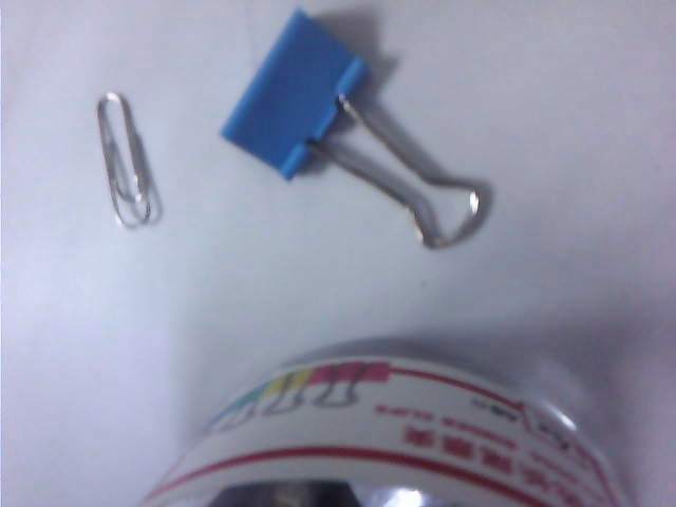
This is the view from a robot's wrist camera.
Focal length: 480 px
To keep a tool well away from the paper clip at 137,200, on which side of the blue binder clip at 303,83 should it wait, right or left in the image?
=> right
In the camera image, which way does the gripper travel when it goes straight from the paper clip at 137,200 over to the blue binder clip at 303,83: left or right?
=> right
